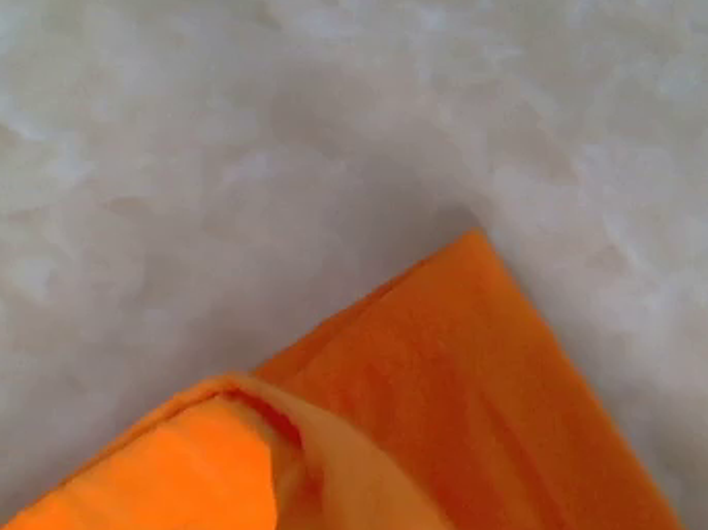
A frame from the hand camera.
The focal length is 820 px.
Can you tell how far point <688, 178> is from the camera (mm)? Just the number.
295
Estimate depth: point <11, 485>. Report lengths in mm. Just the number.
236
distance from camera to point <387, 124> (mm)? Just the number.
280
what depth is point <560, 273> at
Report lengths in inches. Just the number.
11.0
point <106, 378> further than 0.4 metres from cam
No
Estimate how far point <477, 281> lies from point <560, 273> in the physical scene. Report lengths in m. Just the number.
0.032
